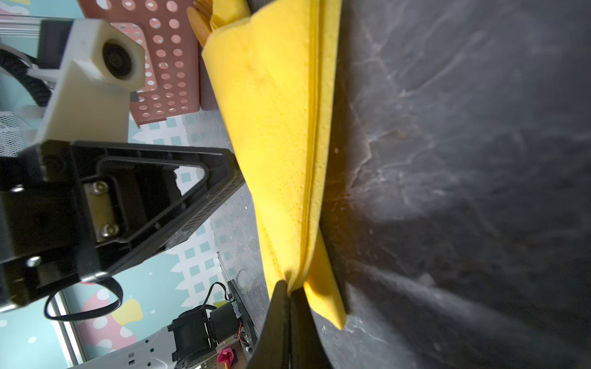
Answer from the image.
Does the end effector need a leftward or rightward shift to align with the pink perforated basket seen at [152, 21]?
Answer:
Left.
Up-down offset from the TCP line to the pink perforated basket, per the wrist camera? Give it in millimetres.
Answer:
Up 119 mm.
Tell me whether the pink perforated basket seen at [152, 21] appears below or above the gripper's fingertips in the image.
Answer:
Above.
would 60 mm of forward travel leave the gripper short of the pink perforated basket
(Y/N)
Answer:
Y.
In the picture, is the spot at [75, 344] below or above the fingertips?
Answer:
Below.
